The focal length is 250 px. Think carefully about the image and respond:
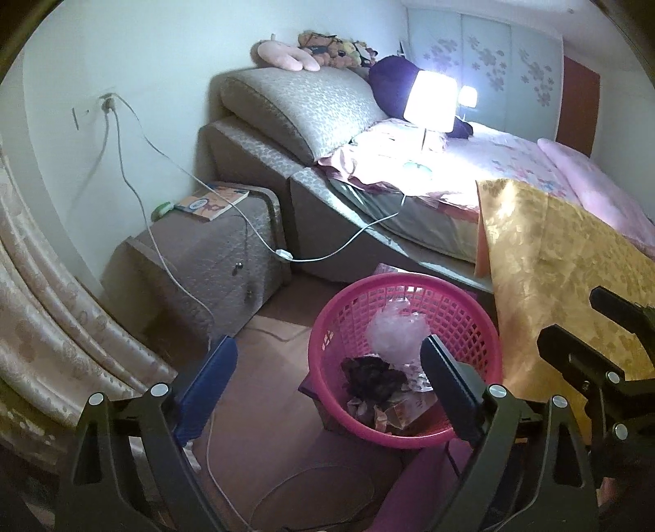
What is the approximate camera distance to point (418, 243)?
759mm

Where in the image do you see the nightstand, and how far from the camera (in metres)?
(213,262), 0.677 metres

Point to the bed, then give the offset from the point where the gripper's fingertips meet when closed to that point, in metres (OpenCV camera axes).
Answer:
(409, 229), offset (0.257, -0.167, 0.618)

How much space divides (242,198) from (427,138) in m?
0.828

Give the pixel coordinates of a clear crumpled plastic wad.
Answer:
[395, 332]

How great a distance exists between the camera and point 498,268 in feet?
0.931

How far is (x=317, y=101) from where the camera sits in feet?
2.759

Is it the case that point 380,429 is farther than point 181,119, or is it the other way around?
point 181,119

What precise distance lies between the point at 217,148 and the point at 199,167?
4.21 inches

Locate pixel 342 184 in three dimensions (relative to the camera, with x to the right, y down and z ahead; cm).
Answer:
(5.1, -28.5, 78.7)

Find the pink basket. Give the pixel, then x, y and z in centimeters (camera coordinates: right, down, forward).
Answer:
(483, 327), at (17.8, 6.3, 24.3)

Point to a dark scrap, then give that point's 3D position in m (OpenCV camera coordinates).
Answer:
(369, 377), at (0.052, 0.130, 0.292)

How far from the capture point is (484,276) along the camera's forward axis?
607 mm

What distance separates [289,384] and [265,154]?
776mm

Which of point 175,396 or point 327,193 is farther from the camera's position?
point 327,193

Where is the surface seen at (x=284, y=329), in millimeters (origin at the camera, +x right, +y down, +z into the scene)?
(-158, 210, 910)

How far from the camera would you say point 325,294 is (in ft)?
3.344

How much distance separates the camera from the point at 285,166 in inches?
31.35

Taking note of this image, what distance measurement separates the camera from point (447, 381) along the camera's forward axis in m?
0.082

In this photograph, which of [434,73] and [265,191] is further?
[265,191]

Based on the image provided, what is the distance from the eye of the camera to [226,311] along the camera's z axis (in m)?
0.783

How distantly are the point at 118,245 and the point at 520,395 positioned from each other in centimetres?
104.3
